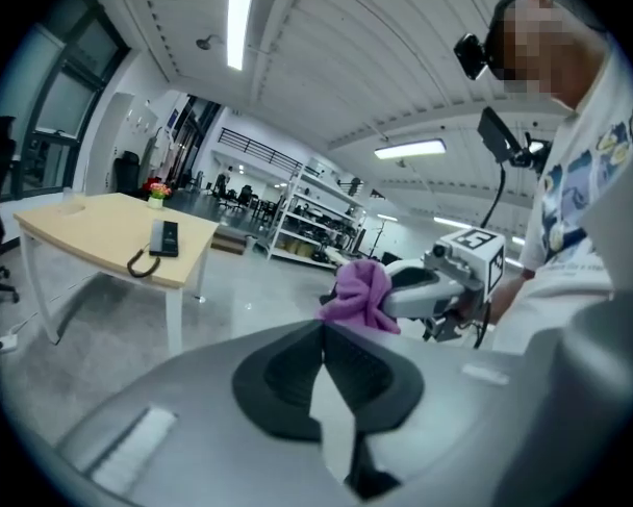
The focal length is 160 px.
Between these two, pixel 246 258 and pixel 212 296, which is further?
pixel 246 258

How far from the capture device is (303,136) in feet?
9.03

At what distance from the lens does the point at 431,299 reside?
14.3cm

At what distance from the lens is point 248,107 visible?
2.12 meters

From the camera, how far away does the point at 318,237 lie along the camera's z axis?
10.712ft

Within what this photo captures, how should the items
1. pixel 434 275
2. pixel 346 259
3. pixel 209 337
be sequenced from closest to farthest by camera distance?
pixel 434 275 < pixel 209 337 < pixel 346 259

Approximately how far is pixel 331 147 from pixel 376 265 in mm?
3535

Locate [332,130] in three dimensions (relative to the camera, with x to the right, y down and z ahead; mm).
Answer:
(296, -2295, 2461)

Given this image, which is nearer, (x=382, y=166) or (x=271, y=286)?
(x=271, y=286)

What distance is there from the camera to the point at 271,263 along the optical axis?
2792 millimetres

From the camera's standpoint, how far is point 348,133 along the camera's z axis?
7.788 ft

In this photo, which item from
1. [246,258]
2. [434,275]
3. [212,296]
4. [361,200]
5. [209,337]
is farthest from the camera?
[361,200]

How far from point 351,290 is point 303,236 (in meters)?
3.00

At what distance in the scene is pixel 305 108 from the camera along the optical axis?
2.03 m

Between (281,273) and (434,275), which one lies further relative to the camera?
(281,273)

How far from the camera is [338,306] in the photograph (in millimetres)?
157

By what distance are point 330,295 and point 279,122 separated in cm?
330.8

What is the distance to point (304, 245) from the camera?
326.6 cm

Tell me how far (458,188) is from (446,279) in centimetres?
348.1

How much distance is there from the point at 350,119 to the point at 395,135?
2.481 ft

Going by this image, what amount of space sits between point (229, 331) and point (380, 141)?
10.604 ft

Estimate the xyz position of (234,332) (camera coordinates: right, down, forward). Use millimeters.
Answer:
(-653, 639, 1117)

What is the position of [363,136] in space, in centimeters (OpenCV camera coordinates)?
(75.1, -185.1, 208.0)
